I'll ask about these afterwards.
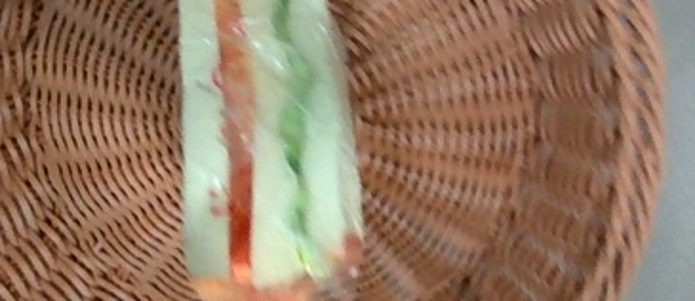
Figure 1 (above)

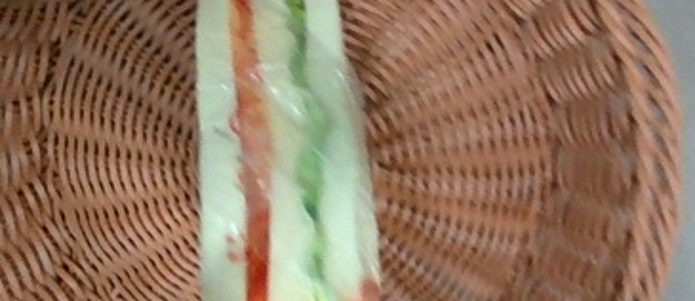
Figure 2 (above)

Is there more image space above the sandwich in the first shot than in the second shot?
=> no
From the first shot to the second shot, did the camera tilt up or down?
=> up
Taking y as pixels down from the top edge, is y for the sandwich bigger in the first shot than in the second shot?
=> no
